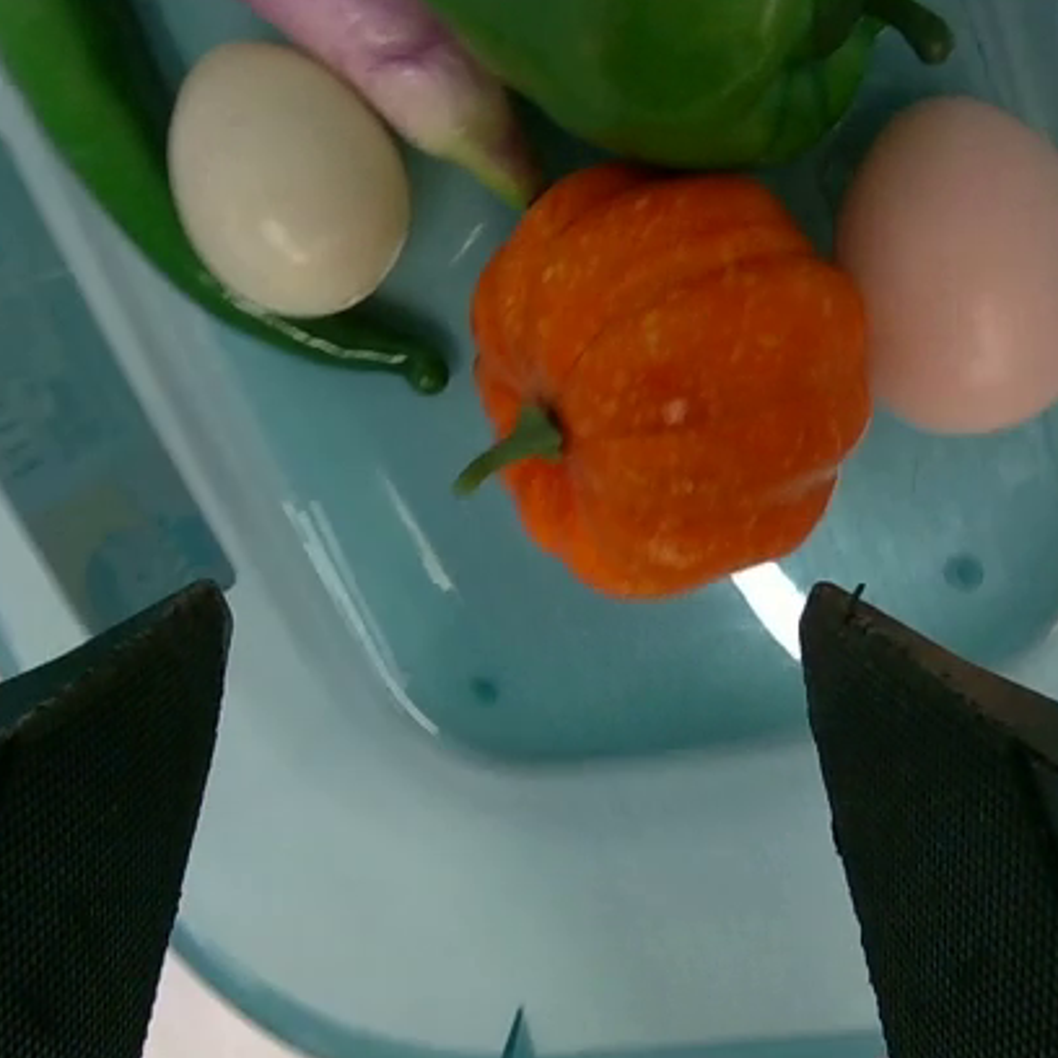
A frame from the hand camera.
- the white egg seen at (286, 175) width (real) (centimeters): 4.9
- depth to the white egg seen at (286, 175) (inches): 8.4
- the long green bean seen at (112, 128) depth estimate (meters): 0.236
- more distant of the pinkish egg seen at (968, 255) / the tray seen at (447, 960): tray
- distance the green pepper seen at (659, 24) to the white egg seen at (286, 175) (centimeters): 8.9
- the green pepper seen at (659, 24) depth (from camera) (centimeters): 15.8
